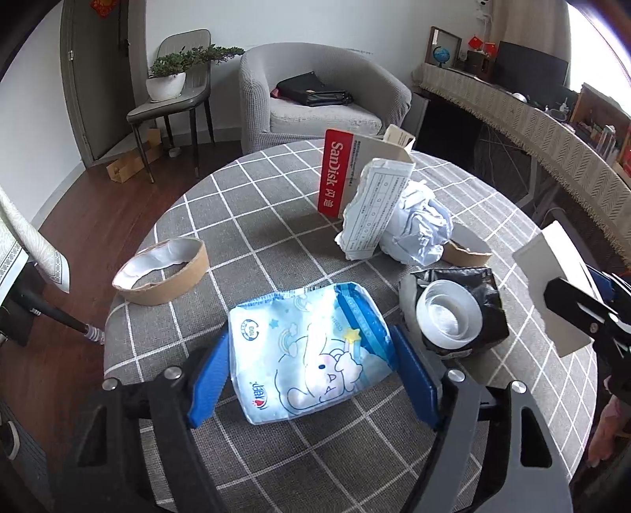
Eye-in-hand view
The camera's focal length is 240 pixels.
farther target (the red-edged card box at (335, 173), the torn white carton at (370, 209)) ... red-edged card box
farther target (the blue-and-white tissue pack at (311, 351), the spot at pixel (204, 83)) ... spot at pixel (204, 83)
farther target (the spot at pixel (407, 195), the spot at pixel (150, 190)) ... spot at pixel (150, 190)
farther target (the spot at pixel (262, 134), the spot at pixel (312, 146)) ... spot at pixel (262, 134)
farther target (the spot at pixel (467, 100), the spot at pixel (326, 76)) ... spot at pixel (326, 76)
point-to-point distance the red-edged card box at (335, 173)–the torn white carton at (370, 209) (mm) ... 45
